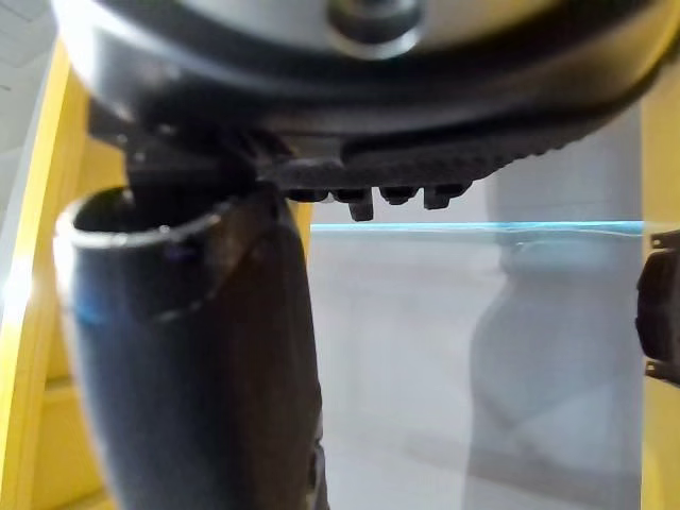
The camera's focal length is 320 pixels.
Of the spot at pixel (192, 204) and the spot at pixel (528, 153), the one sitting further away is the spot at pixel (528, 153).
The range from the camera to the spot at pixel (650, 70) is 6.4 cm.
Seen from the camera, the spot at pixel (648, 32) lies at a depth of 6.0 cm.
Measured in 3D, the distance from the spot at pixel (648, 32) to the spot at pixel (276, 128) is 7.4 cm.
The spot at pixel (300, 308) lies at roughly 7.2 cm from the camera.
